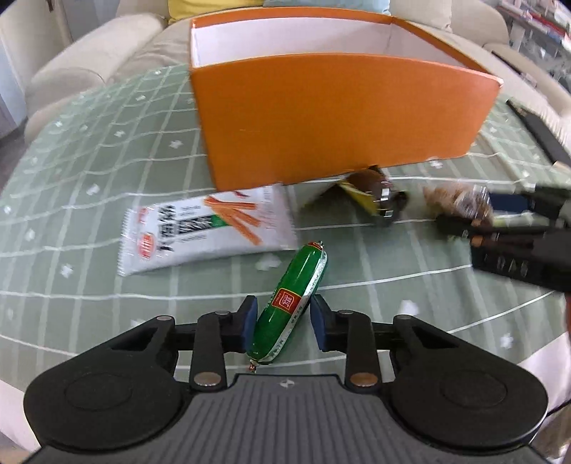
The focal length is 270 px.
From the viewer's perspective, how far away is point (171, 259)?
0.179m

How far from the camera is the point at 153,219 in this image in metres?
0.193

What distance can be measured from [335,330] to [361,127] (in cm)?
15.5

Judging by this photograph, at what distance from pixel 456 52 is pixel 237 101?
271mm

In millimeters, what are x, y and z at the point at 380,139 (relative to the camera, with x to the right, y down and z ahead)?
(79, -83, 205)

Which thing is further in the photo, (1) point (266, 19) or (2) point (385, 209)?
(1) point (266, 19)

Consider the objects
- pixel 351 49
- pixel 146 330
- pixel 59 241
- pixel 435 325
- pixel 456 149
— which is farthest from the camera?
pixel 351 49

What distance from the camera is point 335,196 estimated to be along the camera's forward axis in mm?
219

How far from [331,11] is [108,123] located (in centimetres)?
34.4

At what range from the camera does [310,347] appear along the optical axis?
0.157 m

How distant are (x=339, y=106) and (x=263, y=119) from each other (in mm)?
54

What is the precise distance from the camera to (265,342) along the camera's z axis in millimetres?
132

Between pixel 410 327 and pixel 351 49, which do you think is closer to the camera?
pixel 410 327

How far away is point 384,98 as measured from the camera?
167 millimetres

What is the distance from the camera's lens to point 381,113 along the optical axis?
0.588ft

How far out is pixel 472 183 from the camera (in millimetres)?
238

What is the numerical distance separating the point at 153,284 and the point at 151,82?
371 mm

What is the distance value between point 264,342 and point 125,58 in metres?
0.771

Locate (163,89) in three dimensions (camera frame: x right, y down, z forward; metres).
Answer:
(-0.188, -0.227, 0.331)

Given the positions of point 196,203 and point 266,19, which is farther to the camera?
point 266,19

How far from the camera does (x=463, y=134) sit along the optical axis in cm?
22.3

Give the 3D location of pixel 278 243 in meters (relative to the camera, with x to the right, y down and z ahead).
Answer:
(-0.005, 0.004, 0.187)

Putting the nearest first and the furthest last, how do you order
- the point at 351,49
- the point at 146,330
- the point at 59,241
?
the point at 146,330 → the point at 59,241 → the point at 351,49
